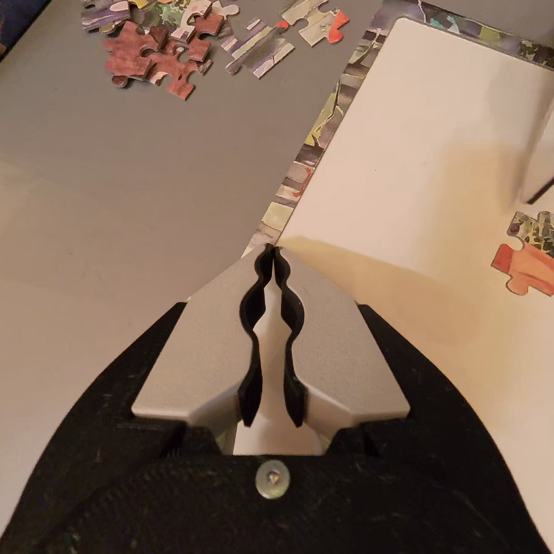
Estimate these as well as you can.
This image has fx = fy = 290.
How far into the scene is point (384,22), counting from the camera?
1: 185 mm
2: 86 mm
1
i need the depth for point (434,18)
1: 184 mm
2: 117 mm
1
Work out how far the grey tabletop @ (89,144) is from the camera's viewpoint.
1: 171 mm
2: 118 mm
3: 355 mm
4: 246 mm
1
